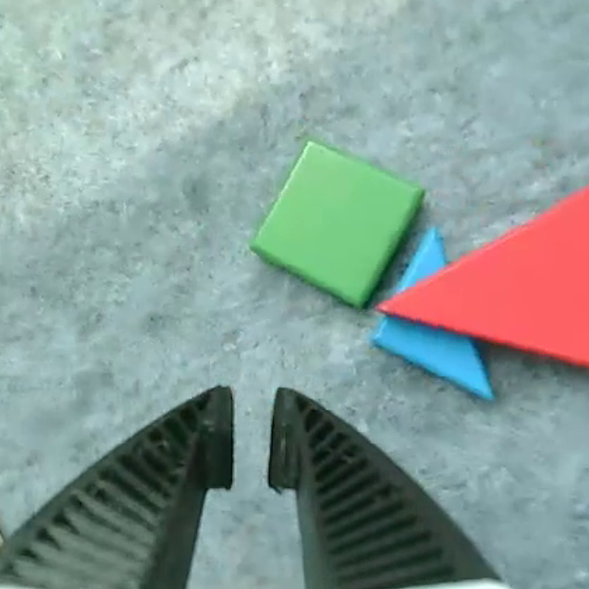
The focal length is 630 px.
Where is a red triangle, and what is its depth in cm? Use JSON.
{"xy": [567, 295], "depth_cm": 15.1}
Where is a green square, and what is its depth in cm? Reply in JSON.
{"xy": [339, 221], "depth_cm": 17.0}
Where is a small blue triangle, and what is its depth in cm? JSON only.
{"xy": [435, 332], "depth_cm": 16.1}
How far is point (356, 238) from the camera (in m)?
0.17
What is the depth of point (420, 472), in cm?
16.8
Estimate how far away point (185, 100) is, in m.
0.19
